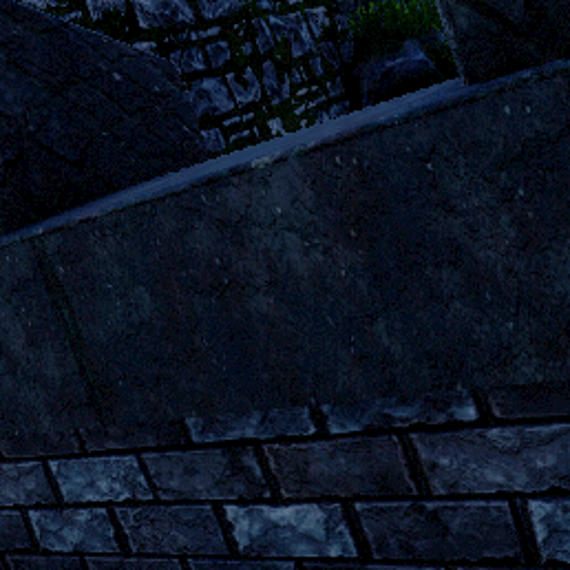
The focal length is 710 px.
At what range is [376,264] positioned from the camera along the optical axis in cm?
136

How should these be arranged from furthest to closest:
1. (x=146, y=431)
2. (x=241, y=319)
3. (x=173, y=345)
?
(x=146, y=431) → (x=173, y=345) → (x=241, y=319)

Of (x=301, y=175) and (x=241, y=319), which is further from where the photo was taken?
(x=241, y=319)

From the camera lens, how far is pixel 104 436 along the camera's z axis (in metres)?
1.97

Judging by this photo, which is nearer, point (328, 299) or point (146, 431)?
point (328, 299)

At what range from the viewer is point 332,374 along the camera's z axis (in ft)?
4.95

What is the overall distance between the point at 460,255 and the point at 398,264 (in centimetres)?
12

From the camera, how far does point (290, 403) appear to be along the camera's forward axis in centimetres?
160

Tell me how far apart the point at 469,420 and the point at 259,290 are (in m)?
0.49

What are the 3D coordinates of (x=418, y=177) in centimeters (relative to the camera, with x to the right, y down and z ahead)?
(24, -20, 124)

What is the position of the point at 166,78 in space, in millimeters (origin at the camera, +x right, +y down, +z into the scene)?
(-531, -950, 3135)

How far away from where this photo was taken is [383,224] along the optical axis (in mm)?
1315

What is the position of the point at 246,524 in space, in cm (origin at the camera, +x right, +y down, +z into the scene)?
(-8, 55, 182)

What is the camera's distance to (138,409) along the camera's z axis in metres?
1.85

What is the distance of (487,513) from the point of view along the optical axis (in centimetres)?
146

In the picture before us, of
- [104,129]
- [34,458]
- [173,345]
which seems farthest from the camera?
[104,129]

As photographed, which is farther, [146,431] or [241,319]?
[146,431]

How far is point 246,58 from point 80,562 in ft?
18.8

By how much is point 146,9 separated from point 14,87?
152 inches

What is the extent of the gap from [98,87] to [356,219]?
184 centimetres

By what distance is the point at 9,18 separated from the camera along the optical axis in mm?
2505

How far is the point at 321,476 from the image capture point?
1.64 metres

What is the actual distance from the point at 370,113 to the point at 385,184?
47 cm
